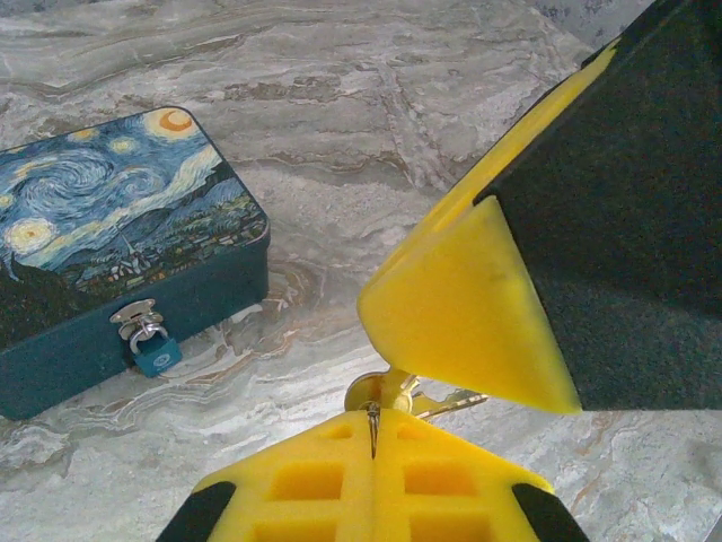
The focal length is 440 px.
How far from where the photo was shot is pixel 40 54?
1.361 feet

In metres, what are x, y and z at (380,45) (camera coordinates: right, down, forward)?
(0.017, -0.265, 0.517)

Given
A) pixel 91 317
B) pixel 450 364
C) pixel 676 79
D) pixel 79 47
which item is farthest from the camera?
pixel 79 47

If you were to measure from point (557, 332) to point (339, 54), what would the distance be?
502 mm

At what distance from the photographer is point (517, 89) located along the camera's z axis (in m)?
0.513

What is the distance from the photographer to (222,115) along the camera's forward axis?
0.409 m

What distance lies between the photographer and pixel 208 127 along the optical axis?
1.305ft

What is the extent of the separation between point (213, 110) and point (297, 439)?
0.401 m

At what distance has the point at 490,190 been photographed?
0.061 metres

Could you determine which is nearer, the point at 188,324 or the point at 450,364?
the point at 450,364

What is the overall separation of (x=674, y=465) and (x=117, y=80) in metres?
0.552

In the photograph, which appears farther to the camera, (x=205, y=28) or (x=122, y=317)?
(x=205, y=28)

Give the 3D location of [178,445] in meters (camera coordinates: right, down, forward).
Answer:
(-0.109, 0.101, 0.254)

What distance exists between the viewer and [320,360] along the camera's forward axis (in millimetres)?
296

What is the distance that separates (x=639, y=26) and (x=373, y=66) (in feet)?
1.554

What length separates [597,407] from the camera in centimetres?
6.4

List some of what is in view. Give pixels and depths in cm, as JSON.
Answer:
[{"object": "padlock", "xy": [156, 357], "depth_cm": 26.1}, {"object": "marbled counter", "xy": [395, 113], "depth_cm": 45.2}, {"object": "metal clasp", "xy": [133, 317], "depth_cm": 23.2}, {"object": "key", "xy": [389, 395], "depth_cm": 9.1}]

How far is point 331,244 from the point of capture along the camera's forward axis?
1.147ft
